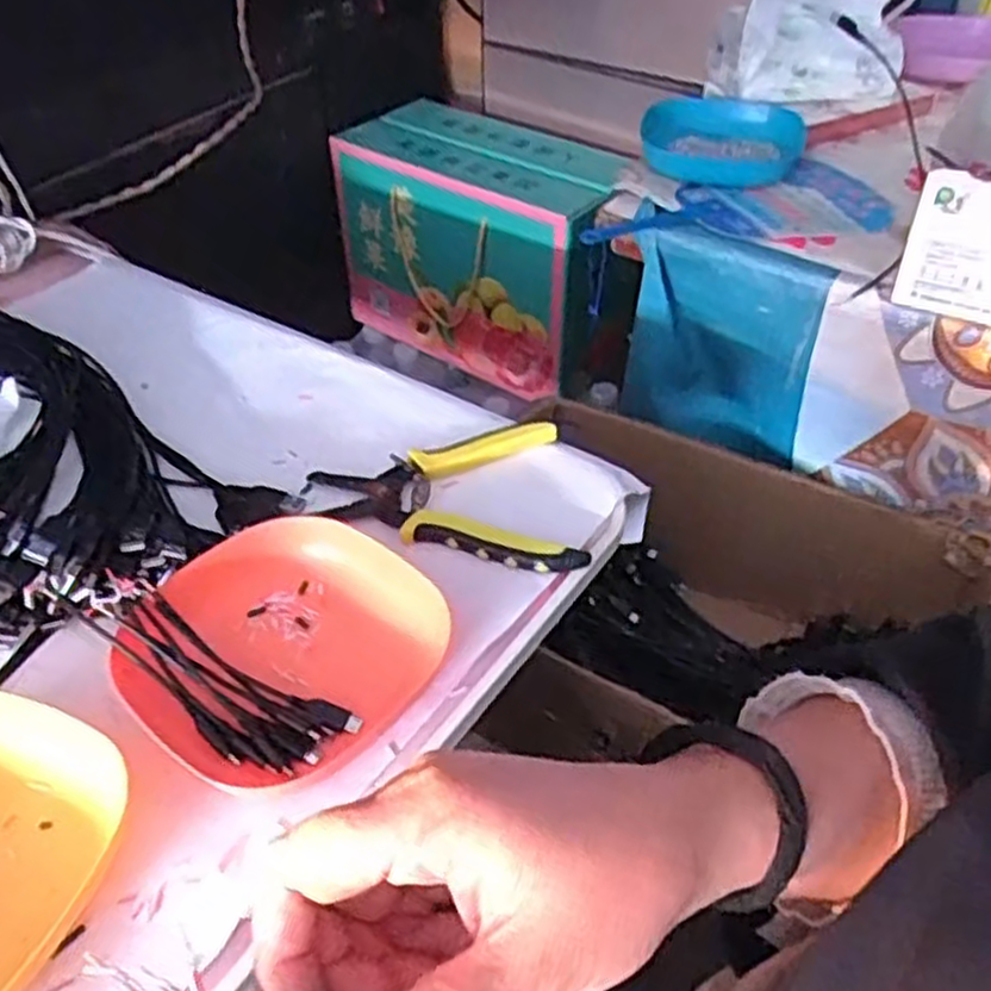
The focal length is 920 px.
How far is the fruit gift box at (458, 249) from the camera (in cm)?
107.4
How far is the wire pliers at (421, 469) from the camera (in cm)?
53.6
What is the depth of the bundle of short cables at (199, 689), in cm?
42.6
